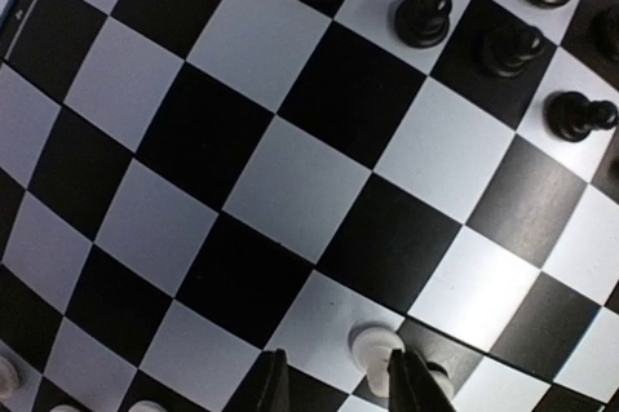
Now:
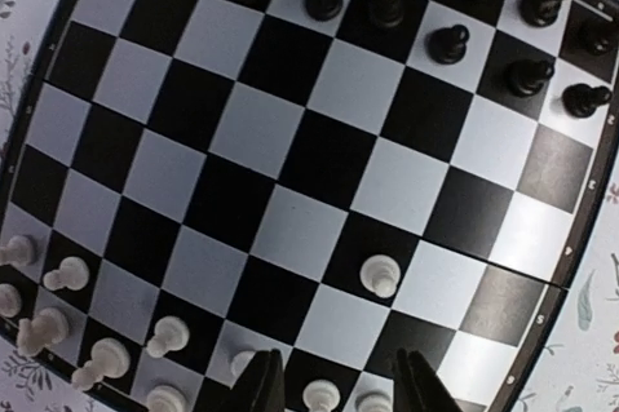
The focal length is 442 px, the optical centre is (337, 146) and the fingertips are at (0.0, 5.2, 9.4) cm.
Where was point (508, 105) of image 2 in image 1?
out of view
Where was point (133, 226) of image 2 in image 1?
[107, 287]
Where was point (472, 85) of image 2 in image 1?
[588, 172]
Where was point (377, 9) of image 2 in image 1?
[500, 50]
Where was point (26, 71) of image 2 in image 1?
out of view
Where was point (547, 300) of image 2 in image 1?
out of view
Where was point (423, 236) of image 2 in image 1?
[488, 353]
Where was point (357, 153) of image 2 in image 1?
[432, 243]
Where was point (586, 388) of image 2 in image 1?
out of view
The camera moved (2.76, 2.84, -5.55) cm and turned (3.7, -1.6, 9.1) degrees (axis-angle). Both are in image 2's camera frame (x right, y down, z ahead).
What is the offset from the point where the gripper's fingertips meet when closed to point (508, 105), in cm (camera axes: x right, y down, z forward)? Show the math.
Same point in image 1: out of view, so can't triangulate
Depth: about 17.7 cm
Right of the camera: about 7.2 cm
Down from the camera: about -1.7 cm
Offset = (right, down, depth) - fingertips = (7.2, -1.7, 17.7) - (0.0, 5.2, 9.4) = (7.2, -6.9, 8.3) cm
If I closed now, would that point be between the fingertips? no
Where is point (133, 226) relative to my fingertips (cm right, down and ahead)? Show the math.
Same point in image 1: (107, 287)
Lens distortion: too large to triangulate
Depth: about 17.7 cm
Right of the camera: about -8.9 cm
Down from the camera: about 3.5 cm
Offset = (right, down, depth) - fingertips = (-8.9, 3.5, 17.7) - (0.0, 5.2, 9.4) = (-8.9, -1.7, 8.3) cm
If I closed now, would that point be between the fingertips? no
